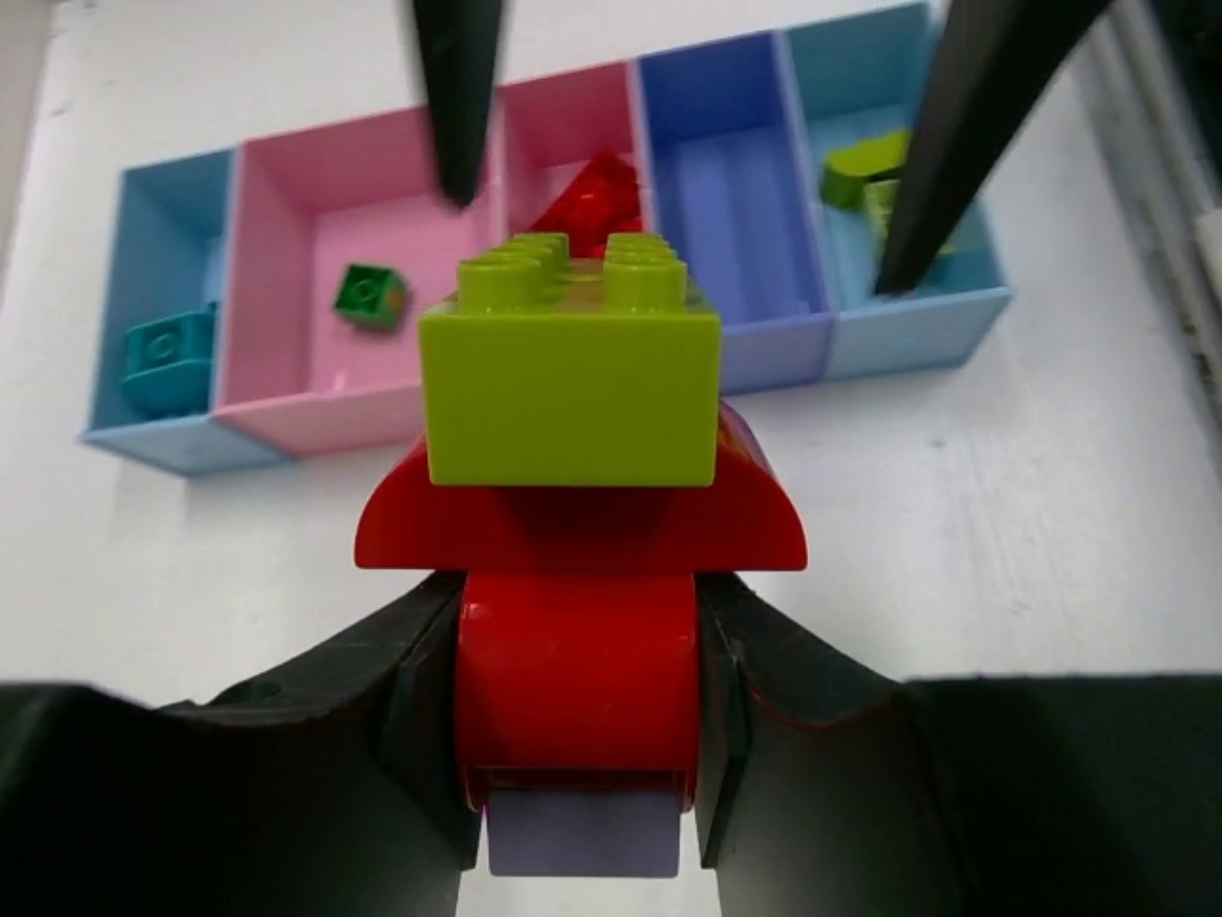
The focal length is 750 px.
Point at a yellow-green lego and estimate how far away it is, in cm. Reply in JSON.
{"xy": [571, 375], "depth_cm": 7.7}
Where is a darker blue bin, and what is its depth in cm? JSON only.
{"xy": [726, 190], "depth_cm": 43.0}
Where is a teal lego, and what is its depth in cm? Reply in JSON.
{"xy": [168, 350], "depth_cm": 39.6}
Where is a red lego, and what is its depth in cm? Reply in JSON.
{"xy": [575, 661], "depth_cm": 10.1}
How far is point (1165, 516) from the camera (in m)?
0.346
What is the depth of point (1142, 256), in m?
0.383
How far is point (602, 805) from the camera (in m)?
0.108
